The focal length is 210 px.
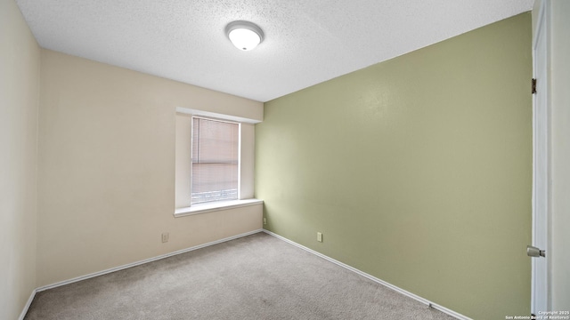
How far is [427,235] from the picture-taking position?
2.04 meters

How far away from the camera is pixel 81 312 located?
1.87 m

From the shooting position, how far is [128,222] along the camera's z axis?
266 cm

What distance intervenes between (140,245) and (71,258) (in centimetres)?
63

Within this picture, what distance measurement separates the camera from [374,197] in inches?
96.7

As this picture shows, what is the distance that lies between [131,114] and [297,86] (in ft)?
7.44

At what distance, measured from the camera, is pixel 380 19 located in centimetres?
169

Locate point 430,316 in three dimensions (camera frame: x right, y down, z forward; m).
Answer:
(1.28, 1.38, 1.87)

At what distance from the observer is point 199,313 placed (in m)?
1.89

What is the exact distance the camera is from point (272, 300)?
6.79 feet

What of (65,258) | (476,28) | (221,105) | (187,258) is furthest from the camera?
(221,105)

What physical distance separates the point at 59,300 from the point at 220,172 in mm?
2373

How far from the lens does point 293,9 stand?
1.60 meters

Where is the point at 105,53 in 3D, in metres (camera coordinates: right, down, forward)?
(-1.92, -1.14, 2.27)

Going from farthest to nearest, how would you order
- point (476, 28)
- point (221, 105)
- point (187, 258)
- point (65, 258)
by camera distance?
point (221, 105) → point (187, 258) → point (65, 258) → point (476, 28)

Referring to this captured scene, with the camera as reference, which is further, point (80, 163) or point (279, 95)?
point (279, 95)

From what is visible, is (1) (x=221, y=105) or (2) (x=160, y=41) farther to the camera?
(1) (x=221, y=105)

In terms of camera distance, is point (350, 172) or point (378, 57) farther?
point (350, 172)

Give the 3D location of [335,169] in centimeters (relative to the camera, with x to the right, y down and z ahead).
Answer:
(68, 13, 288)

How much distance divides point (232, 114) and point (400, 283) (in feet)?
10.8

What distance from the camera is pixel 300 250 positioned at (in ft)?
10.6

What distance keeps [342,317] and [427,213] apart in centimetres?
124

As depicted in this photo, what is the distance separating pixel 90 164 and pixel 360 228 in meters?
3.25
